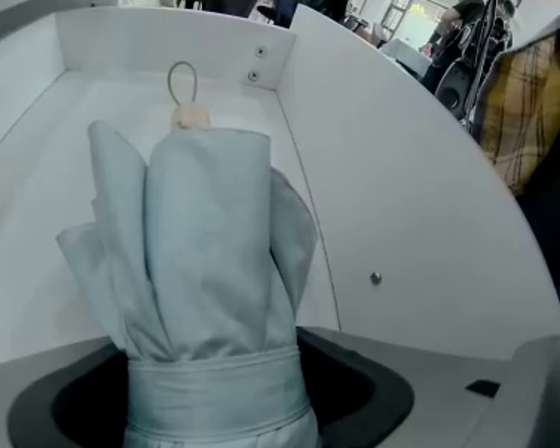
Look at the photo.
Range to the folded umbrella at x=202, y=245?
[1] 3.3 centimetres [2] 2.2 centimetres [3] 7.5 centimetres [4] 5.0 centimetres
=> [3] 7.5 centimetres
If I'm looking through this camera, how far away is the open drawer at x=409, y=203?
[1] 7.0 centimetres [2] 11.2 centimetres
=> [2] 11.2 centimetres
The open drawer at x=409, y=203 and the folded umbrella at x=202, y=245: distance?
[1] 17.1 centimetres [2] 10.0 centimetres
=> [2] 10.0 centimetres
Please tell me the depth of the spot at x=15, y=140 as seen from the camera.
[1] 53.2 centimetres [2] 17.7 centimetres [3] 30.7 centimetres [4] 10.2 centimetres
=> [4] 10.2 centimetres
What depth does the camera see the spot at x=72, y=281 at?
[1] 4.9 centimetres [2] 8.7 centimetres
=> [2] 8.7 centimetres
